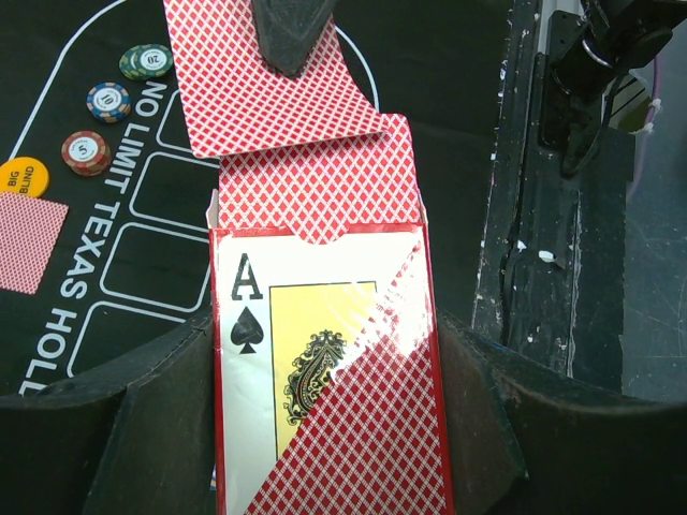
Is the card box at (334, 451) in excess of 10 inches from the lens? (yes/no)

no

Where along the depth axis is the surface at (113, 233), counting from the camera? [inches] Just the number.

15.7

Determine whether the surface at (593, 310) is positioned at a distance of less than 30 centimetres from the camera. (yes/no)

no

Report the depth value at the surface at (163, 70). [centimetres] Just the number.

43.8

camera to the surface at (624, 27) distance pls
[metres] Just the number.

0.388

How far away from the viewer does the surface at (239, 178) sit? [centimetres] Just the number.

12.8

